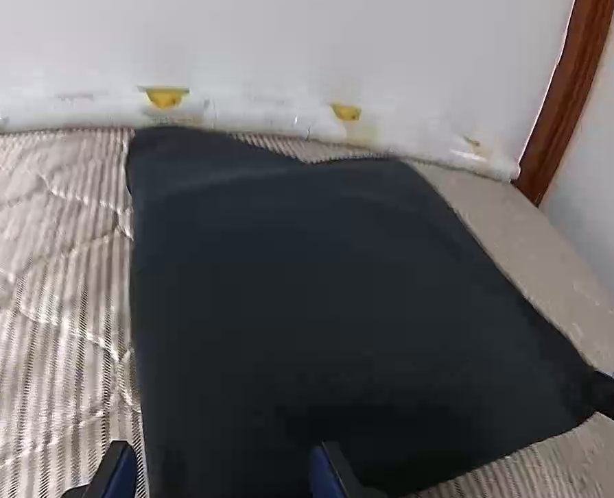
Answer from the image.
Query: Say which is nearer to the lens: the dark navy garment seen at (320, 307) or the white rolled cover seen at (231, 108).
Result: The dark navy garment
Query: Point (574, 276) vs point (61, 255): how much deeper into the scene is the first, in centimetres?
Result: 21.9 centimeters
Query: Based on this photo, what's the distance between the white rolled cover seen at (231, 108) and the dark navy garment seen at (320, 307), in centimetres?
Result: 38.1 centimeters
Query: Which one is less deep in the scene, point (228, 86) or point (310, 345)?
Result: Point (310, 345)
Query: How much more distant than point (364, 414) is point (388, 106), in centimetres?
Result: 46.2 centimeters
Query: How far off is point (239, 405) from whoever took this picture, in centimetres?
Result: 14.2 centimeters
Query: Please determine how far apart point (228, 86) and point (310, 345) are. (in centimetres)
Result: 45.1 centimeters
